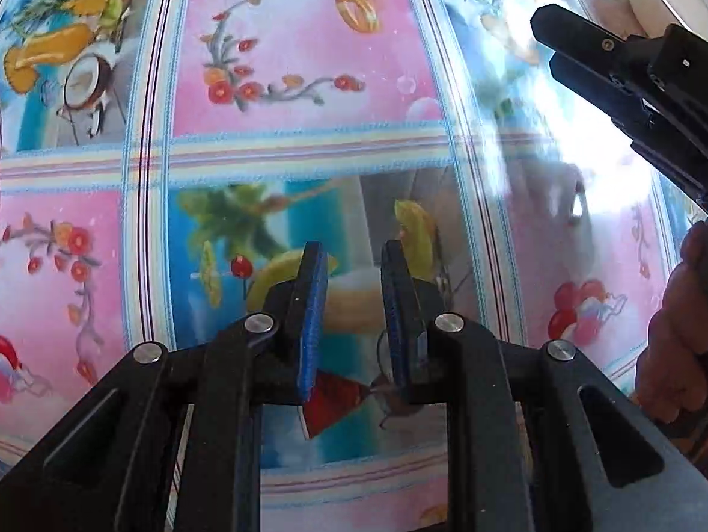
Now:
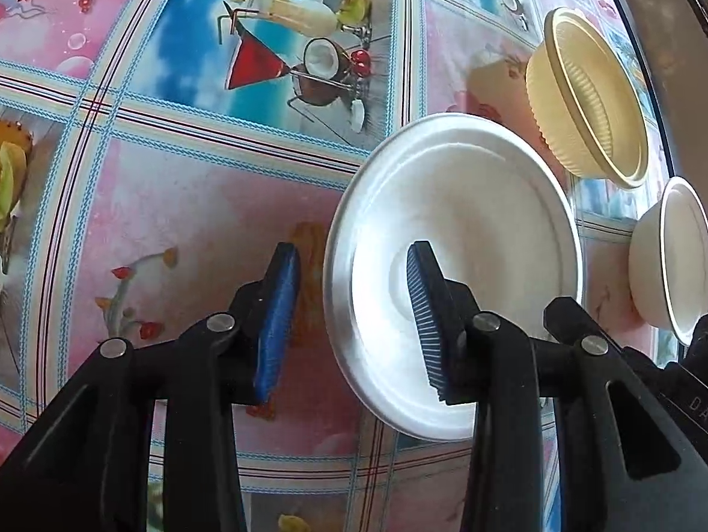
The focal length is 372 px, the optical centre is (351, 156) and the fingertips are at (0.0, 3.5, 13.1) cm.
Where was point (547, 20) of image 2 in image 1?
out of view
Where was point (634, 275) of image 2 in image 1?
[642, 19]
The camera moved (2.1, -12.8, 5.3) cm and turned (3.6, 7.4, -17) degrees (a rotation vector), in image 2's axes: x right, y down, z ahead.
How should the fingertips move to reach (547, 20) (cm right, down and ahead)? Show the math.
In image 1: out of view, so can't triangulate
Estimated depth: about 21.0 cm
Right of the camera: about 13.0 cm
Down from the camera: about -9.0 cm
From the fingertips = (right, down, depth) - fingertips = (13.0, -9.0, 21.0) - (0.0, 3.5, 13.1) = (13.0, -12.5, 7.9) cm
Between the fingers? no
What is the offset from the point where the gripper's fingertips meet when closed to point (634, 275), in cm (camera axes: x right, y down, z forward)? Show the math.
In image 1: (642, 19)
Lens distortion: too large to triangulate
Estimated depth: about 22.8 cm
Right of the camera: about 23.3 cm
Down from the camera: about 9.8 cm
From the fingertips = (right, down, depth) - fingertips = (23.3, 9.8, 22.8) - (0.0, 3.5, 13.1) = (23.3, 6.3, 9.7) cm
Between the fingers? no
